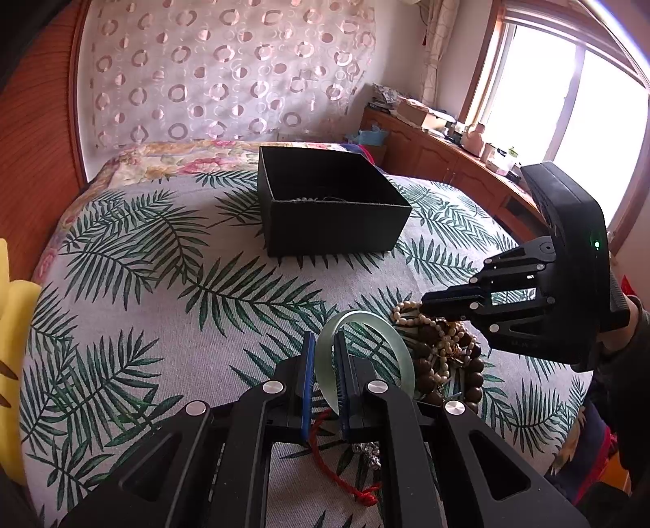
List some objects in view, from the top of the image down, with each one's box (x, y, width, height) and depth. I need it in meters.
1. cardboard box: [396, 99, 52, 31], 1.423 m
2. wooden cabinet: [361, 108, 187, 134], 1.579 m
3. cardboard box: [362, 145, 25, 22], 1.763 m
4. black open box: [257, 146, 154, 111], 0.182 m
5. brown bead bracelet: [391, 301, 93, 112], 0.173 m

